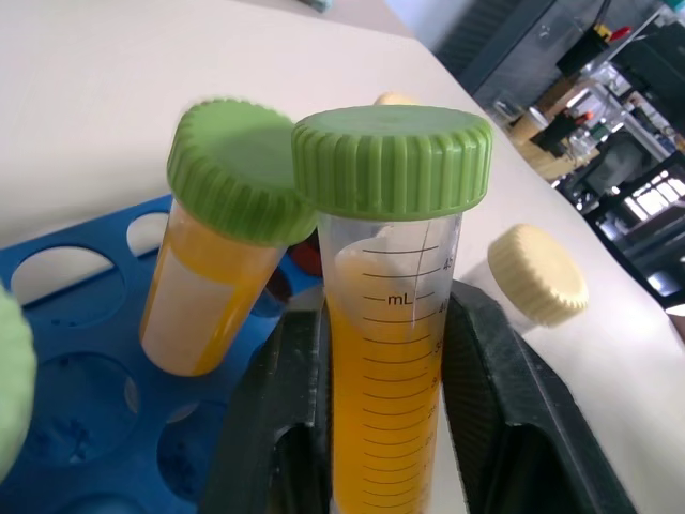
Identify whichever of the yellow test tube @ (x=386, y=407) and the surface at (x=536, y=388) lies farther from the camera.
Probably the yellow test tube @ (x=386, y=407).
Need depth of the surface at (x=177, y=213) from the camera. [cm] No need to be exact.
About 10 centimeters from the camera.
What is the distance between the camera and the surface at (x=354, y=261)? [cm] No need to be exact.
Its depth is about 7 centimeters.
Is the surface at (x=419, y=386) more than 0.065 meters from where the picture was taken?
Yes.
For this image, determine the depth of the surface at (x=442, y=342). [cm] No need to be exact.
About 9 centimeters from the camera.
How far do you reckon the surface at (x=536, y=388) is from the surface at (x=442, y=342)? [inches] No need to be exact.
It comes to 1 inch.
